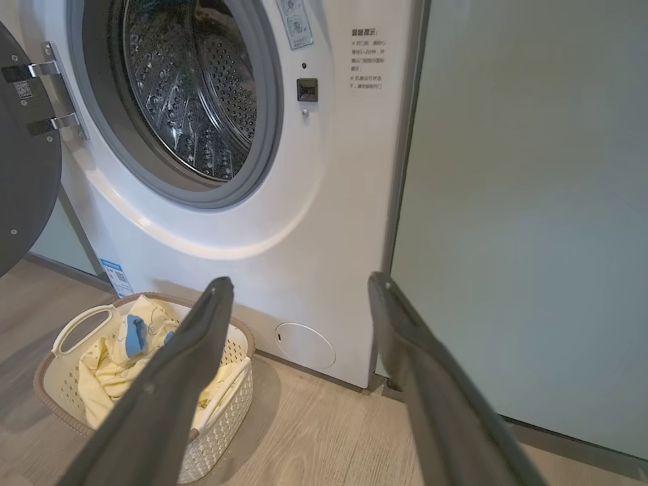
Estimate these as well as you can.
how far away is the pale green cabinet panel at x=546, y=203 from the camera in this shot
11.9 inches.
how far away is the spot at x=607, y=322 from the camera in this shot
13.5 inches.
how far away is the spot at x=123, y=455 from the camera in this shot
2.0 inches.
how far away is the round service cap at x=305, y=345 from the camera in this shot
21.7 inches.
how far away is the spot at x=635, y=372 from the camera in this shot
14.2 inches.
how far away is the spot at x=565, y=102 from the camera in this shot
10.1 inches.
Camera-to-spot at x=248, y=452 range?
19.5 inches.
How far back is the spot at x=241, y=307 relative to the spot at x=631, y=233, as seen by the camera?
10.9 inches.
